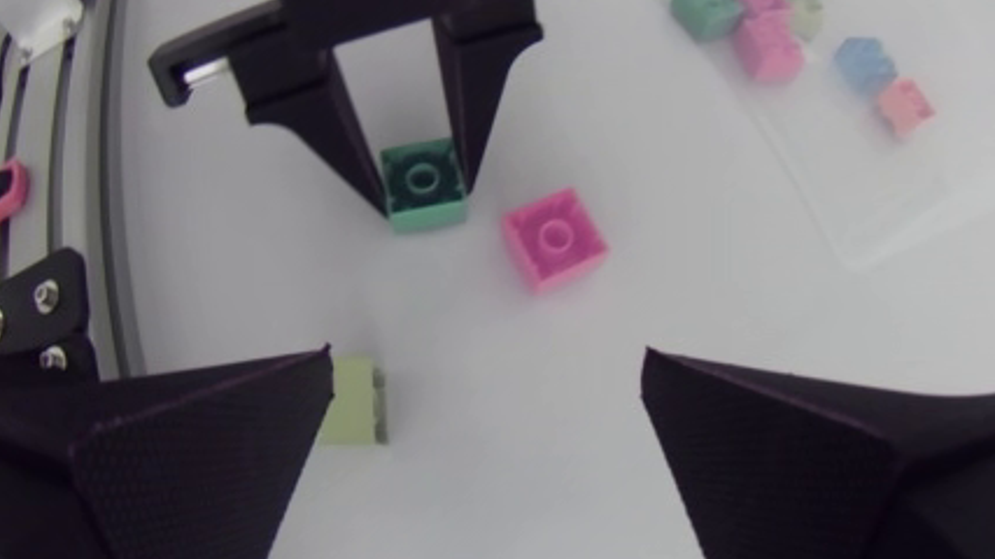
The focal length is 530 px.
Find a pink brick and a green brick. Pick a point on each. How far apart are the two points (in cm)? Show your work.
Pink brick: at (558, 250), depth ≈ 20.3 cm
Green brick: at (418, 164), depth ≈ 22.2 cm
Difference in the image plane ≈ 6.7 cm
Depth difference = 22.2 − 20.3 = 1.9 cm
Total distance = √(difference in the image plane² + depth difference²) = √(6.7² + 1.9²) = 7.0 cm
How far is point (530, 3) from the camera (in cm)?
16.8
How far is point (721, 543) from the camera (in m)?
0.069
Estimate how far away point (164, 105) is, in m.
0.255
